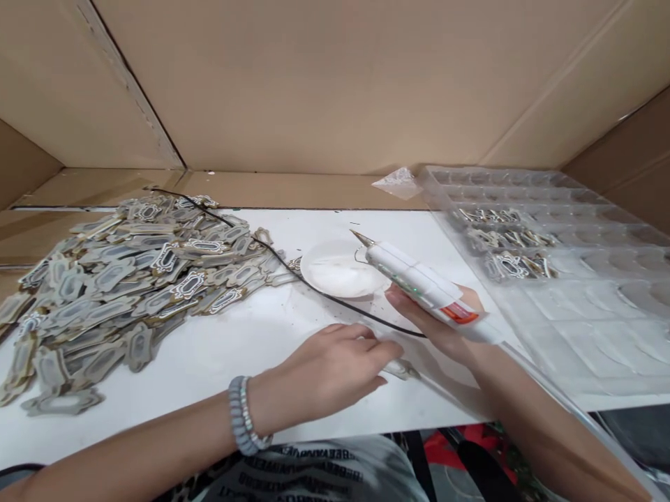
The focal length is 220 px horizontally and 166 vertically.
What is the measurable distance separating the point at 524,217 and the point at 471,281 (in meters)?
0.226

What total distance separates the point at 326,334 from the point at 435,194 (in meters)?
0.441

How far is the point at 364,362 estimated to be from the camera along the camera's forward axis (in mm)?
189

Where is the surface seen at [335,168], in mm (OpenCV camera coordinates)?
(1, -273, 538)

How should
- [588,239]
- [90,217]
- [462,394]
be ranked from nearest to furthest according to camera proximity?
1. [462,394]
2. [90,217]
3. [588,239]

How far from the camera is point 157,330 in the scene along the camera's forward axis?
239 millimetres

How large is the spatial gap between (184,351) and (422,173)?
0.618 metres

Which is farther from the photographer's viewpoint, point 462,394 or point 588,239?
point 588,239

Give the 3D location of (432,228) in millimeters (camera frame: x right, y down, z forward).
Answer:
(188, -58, 438)

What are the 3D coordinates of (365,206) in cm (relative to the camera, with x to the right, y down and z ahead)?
(6.3, -12.4, 46.3)

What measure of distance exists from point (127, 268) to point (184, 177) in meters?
0.352

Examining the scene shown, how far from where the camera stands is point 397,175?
51.7cm

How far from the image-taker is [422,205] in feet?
1.584

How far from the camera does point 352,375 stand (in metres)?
0.183

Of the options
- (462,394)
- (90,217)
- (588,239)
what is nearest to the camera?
(462,394)

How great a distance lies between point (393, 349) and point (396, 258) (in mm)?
126

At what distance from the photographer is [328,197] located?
46.9 cm

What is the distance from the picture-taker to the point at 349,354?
0.194 metres

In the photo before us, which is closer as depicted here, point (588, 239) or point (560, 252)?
point (560, 252)

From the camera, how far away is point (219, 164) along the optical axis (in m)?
0.482

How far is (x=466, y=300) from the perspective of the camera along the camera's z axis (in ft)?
0.591

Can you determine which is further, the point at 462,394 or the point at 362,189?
the point at 362,189

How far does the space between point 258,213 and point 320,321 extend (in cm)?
28.3
